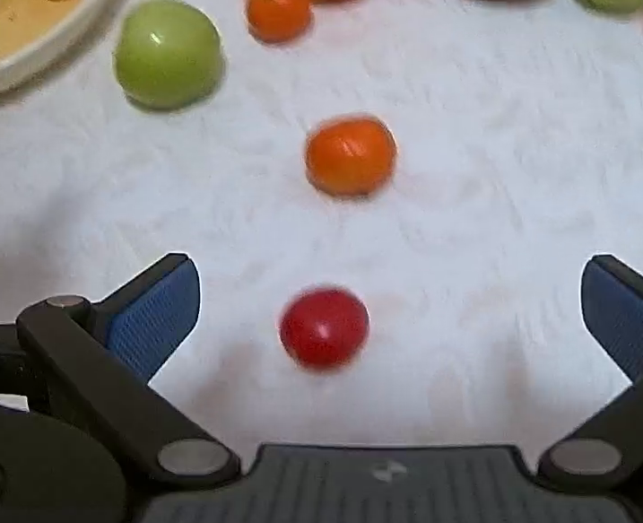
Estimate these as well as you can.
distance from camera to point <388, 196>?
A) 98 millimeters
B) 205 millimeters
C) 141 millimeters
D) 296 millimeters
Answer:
D
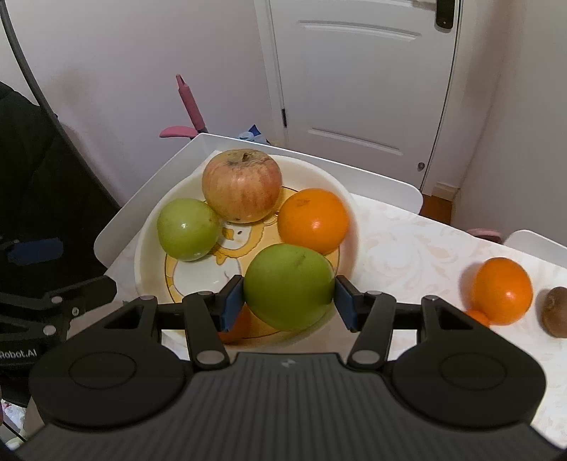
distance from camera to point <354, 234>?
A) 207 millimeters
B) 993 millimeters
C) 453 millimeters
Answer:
A
